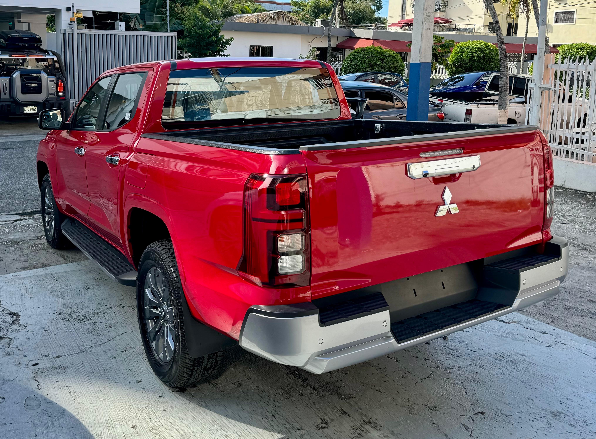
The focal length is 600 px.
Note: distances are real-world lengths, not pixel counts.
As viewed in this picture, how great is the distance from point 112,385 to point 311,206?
71.5 inches

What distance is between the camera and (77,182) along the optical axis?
4.90 m

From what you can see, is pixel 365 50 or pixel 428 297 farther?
pixel 365 50

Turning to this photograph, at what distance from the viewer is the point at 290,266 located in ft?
8.70

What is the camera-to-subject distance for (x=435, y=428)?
10.5 ft

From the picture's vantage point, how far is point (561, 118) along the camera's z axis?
10.4 meters

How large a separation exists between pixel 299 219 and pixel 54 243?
13.7ft

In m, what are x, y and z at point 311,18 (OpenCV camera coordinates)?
(1.33, -20.43, 61.41)

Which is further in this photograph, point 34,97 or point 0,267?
point 34,97

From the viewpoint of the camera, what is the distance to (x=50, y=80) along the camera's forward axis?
15508 mm

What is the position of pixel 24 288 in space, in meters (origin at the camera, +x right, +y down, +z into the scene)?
(-2.30, 0.58, 5.07)

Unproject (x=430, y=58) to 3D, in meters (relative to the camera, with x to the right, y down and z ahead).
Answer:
(1.79, -2.18, 8.20)

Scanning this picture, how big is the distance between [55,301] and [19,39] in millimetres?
13808

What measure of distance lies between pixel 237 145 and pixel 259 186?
35 centimetres

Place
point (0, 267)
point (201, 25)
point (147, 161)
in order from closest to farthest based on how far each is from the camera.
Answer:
1. point (147, 161)
2. point (0, 267)
3. point (201, 25)

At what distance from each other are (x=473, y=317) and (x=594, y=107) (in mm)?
7225

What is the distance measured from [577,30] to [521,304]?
44162 millimetres

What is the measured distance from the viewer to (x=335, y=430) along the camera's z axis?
3.16 meters

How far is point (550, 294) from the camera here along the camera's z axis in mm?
3488

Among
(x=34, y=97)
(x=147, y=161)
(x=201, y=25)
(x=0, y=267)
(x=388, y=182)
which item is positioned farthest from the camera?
(x=201, y=25)

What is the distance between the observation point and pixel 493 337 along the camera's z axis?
4.28 meters

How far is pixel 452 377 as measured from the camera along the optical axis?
3.72m

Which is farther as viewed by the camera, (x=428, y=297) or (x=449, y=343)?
(x=449, y=343)
